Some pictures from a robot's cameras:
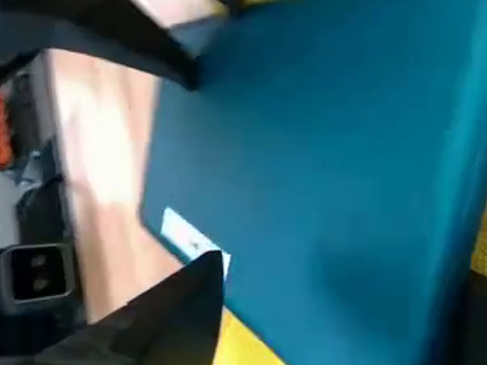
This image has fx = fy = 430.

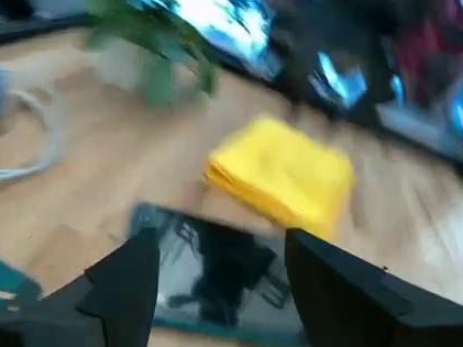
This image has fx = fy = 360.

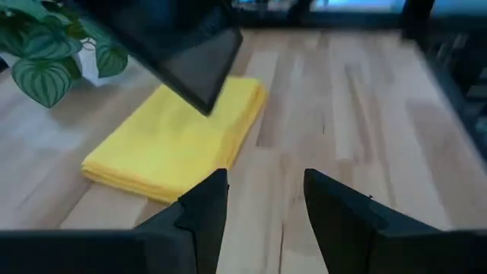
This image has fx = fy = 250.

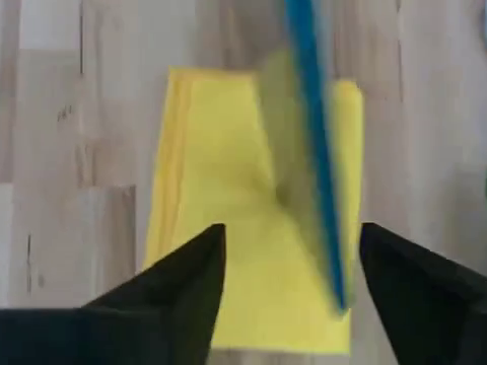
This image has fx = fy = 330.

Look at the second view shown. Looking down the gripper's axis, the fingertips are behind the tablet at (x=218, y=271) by 15 cm.
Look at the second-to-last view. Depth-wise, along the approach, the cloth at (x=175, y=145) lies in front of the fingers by 16 cm.
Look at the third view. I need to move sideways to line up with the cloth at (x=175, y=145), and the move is 9 cm to the left.
